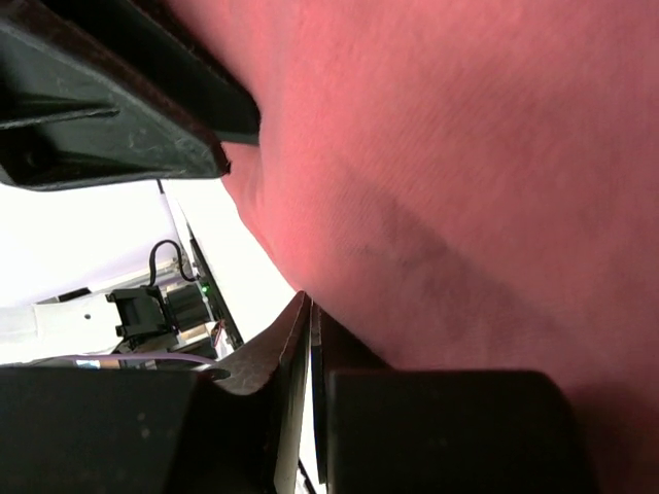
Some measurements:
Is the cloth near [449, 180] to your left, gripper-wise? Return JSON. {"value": false}
